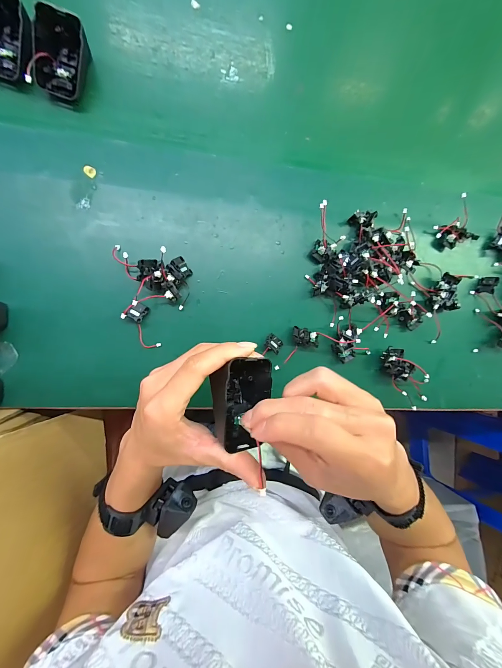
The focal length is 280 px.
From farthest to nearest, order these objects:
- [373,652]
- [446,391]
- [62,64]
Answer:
1. [446,391]
2. [62,64]
3. [373,652]

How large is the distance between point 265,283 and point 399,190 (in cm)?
22.5

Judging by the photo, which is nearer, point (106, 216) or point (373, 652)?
point (373, 652)

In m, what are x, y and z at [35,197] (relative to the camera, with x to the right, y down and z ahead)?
(-0.227, -0.145, 0.298)

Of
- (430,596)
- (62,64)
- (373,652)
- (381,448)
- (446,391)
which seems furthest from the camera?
(446,391)

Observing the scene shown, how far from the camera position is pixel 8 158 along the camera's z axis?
0.971 feet

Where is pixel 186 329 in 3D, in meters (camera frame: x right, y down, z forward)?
(-0.076, -0.006, 0.332)

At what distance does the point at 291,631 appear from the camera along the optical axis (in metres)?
0.216

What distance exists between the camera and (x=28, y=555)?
27.4 cm

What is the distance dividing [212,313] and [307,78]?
0.324 metres

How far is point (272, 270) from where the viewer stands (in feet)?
1.128

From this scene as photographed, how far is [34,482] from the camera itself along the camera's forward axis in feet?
0.937

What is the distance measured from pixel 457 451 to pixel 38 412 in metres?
1.525

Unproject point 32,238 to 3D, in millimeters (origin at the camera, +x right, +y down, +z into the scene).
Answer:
(-233, -102, 301)

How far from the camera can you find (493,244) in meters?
0.387

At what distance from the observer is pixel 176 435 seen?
0.209 metres

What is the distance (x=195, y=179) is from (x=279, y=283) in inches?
6.08

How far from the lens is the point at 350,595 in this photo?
25.4 cm

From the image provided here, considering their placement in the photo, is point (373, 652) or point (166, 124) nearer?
point (373, 652)

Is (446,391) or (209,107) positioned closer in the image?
(209,107)

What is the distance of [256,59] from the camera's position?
344 millimetres

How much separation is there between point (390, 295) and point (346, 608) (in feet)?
1.058

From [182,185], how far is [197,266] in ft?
0.306
